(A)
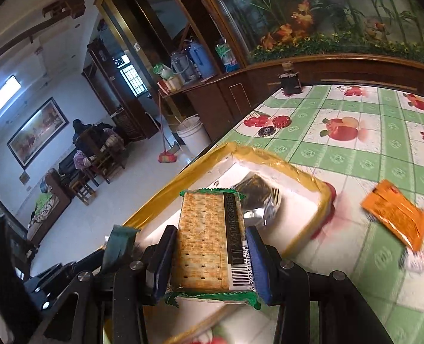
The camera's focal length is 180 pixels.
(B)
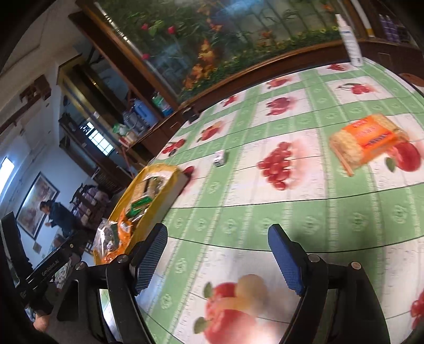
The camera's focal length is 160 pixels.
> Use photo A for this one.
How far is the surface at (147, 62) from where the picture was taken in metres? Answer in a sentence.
The surface at (147, 62) has a depth from the camera of 1.685 meters.
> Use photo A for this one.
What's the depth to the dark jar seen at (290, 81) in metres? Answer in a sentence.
The dark jar seen at (290, 81) lies at roughly 0.431 meters from the camera.
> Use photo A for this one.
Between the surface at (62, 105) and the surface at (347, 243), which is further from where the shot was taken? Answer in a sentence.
Comparing how far the surface at (347, 243) and the surface at (62, 105) are from the camera, the farther is the surface at (62, 105).
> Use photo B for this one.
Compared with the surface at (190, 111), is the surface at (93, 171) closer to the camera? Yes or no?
no
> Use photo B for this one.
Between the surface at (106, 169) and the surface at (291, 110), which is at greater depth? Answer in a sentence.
Checking the surface at (106, 169) against the surface at (291, 110), the farther from the camera turns out to be the surface at (106, 169).
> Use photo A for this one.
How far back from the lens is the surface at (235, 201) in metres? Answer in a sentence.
Relative to the camera, the surface at (235, 201) sits at a depth of 0.142 meters.
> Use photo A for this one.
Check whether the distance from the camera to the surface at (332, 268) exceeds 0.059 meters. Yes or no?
yes
